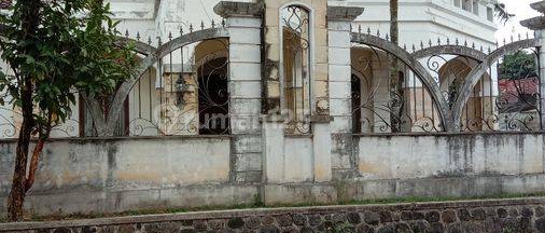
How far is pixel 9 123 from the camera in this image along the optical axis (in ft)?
30.0

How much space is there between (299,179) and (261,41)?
1928 mm

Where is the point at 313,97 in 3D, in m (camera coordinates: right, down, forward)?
(0.56, -0.26, 9.85)

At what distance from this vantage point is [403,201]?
33.2 feet

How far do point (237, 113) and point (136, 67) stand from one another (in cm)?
147

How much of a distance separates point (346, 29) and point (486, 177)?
10.1ft

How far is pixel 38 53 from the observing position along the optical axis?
8037mm

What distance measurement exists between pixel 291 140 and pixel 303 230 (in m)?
1.25

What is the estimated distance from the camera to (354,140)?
10237 millimetres

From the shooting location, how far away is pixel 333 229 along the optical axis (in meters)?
9.29

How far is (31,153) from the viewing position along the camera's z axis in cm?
907

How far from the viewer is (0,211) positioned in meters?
8.83

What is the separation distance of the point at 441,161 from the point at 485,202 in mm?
937

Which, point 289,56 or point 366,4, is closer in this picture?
point 289,56

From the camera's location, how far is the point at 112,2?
15.0 metres

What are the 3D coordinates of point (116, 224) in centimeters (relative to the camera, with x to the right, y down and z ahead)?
(-186, 129, 853)

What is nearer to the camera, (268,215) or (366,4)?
(268,215)

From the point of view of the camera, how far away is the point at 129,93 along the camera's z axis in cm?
1018

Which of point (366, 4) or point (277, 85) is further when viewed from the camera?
point (366, 4)

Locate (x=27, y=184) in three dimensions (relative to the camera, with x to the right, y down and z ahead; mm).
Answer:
(-2913, 814, 8440)

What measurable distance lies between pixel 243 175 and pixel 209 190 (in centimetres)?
51
